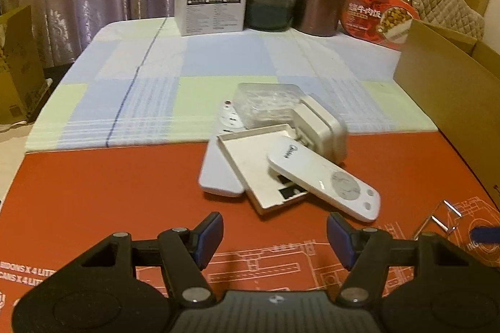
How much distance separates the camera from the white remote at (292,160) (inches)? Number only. 9.5
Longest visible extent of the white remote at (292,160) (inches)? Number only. 4.6
